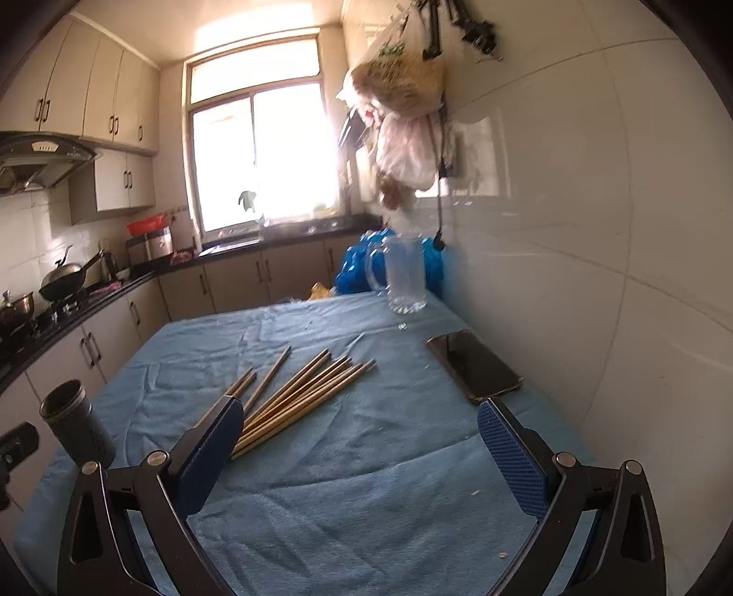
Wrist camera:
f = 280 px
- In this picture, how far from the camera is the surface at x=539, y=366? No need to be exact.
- 17 inches
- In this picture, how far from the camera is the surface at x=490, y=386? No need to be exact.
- 13 inches
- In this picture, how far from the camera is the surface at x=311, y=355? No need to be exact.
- 18 inches
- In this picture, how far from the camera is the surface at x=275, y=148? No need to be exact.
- 72 inches
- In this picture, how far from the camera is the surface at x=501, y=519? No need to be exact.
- 6 inches
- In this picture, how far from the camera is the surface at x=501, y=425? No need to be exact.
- 3 inches
